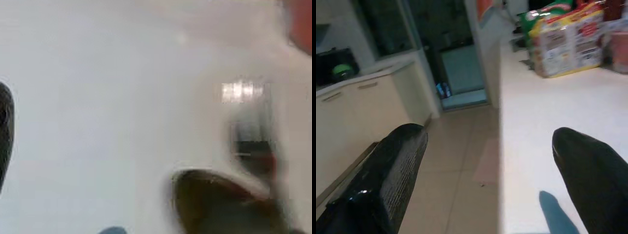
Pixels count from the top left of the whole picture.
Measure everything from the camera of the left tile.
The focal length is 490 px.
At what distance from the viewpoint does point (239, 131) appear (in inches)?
10.63

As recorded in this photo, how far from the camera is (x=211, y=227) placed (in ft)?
0.709

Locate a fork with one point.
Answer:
(251, 130)

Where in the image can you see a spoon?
[225,223]

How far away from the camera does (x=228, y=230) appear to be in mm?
214

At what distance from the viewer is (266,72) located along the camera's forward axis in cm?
32.8

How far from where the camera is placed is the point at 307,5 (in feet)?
1.101

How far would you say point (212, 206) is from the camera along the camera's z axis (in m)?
0.225

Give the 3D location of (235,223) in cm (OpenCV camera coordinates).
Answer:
(3.4, 4.5, 21.7)

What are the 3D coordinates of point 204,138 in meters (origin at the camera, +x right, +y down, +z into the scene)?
(0.025, 0.011, 0.264)

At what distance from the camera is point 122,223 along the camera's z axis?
0.708 ft

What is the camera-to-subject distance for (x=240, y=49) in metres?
0.353
